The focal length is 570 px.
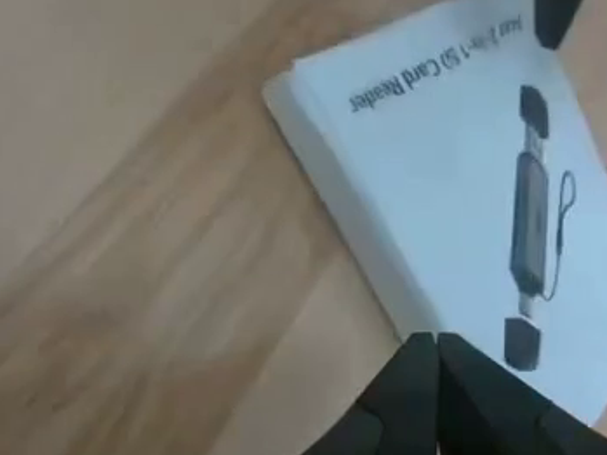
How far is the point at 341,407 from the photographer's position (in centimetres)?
12.3

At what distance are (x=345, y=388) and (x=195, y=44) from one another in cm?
7.8

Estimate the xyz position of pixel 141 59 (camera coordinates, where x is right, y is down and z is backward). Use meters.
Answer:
(-0.030, -0.031, -0.113)

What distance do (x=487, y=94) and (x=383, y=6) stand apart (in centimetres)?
3.5

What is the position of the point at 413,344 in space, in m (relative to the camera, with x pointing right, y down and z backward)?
(0.019, 0.020, -0.096)

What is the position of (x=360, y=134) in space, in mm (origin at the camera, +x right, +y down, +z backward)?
(12, -20, -120)

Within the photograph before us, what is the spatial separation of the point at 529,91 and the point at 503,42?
0.050 feet

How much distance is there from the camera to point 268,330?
0.12 metres

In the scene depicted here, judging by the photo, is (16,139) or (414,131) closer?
(16,139)

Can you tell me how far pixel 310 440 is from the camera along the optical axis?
118mm

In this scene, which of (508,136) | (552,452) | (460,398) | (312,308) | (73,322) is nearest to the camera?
(552,452)

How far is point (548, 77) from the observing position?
15.9cm

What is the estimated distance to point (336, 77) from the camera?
11.9 cm

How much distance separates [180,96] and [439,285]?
0.07 metres

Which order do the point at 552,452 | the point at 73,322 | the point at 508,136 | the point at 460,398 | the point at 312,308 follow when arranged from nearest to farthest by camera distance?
the point at 552,452 → the point at 460,398 → the point at 73,322 → the point at 312,308 → the point at 508,136

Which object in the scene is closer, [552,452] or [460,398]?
[552,452]

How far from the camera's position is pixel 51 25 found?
0.11 m

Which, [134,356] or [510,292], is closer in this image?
[134,356]

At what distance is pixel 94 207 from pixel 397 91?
0.07 m

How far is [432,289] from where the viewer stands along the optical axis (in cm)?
12.4

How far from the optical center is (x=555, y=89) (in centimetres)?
15.9

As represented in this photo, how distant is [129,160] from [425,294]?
6.6 cm

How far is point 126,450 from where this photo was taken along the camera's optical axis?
10.1 centimetres
